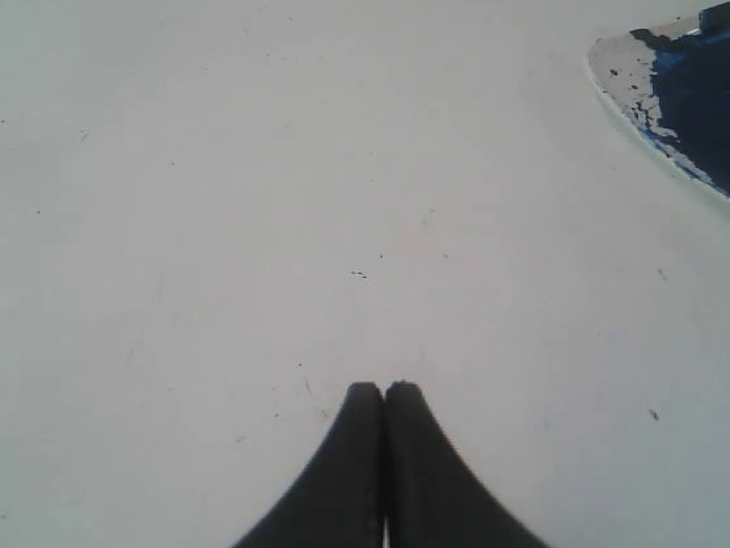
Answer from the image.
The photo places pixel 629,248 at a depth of 31.2 cm.
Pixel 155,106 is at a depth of 47.1 cm.
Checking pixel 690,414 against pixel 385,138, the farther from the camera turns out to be pixel 385,138.
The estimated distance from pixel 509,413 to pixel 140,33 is 47.4 cm.
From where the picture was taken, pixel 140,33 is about 56.1 cm away.
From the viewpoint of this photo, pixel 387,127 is 41.2 cm away.
